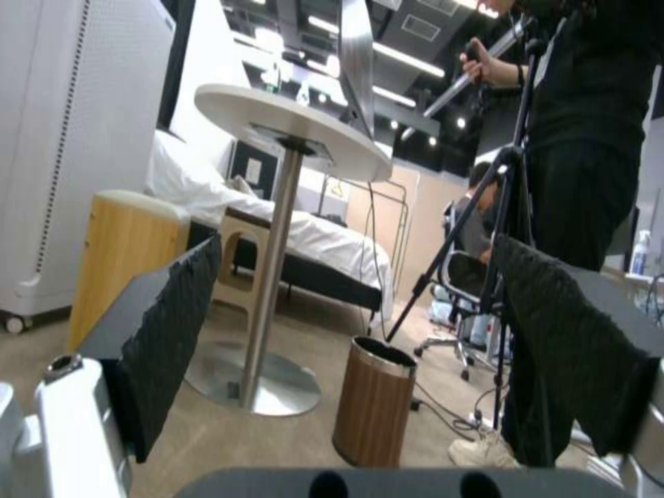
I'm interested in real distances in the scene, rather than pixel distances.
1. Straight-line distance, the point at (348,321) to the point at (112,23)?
Approximately 2.15 metres.
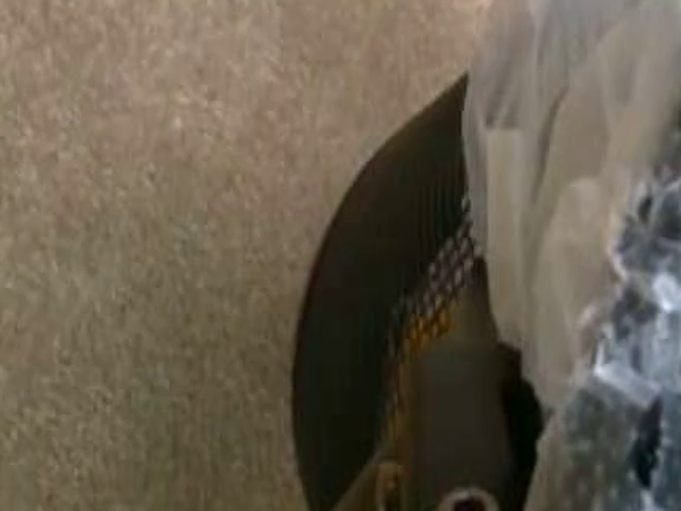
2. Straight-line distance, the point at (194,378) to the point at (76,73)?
Approximately 0.11 metres.
